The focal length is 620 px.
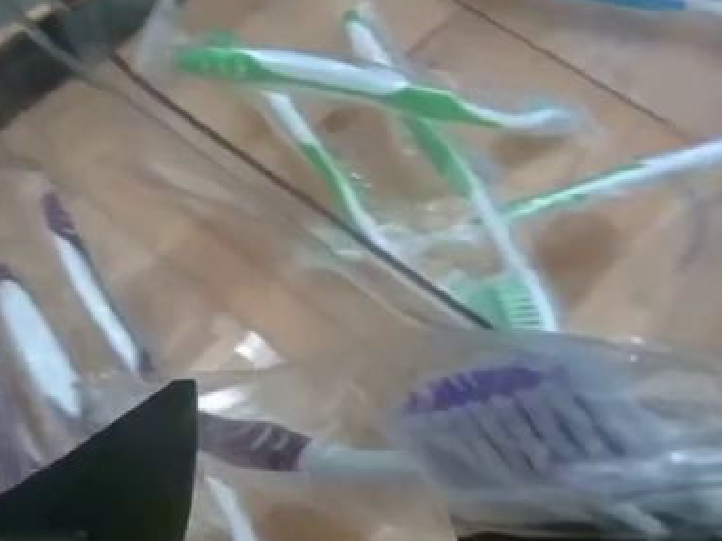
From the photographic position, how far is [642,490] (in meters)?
0.07

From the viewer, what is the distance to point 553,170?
28.3cm

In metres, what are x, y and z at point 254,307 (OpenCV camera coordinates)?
(-0.042, 0.014, 0.236)

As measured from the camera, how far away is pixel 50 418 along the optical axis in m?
0.20

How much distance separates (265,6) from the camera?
29.2 cm

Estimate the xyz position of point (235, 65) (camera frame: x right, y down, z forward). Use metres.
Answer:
(-0.038, -0.061, 0.184)

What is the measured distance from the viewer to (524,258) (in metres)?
0.22

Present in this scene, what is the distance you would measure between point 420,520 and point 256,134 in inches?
6.59

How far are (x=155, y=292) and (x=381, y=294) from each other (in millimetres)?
89

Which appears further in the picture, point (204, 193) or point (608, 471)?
point (204, 193)

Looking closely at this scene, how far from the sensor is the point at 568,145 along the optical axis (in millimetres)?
289

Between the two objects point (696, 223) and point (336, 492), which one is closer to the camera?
point (336, 492)

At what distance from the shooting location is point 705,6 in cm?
32.6

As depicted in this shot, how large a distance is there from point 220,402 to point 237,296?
42 millimetres

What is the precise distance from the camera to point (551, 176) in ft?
0.92

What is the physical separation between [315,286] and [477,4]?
0.546 feet

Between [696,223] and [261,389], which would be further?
[696,223]
